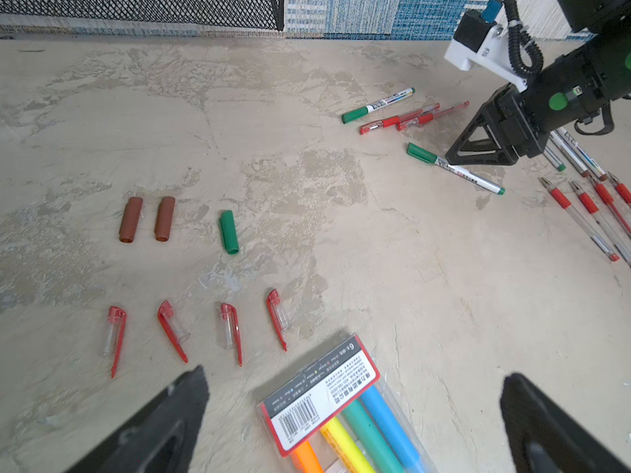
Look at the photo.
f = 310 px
Along the gripper's pointing direction, the highlighter pack at column 335, row 421 lies ahead of the fingertips by 8.6 cm.
Distance from the claw tips to the green cap at column 414, row 150 is estimated at 35.9 cm.
In the photo, the highlighter pack at column 335, row 421 is found to the left of the gripper.
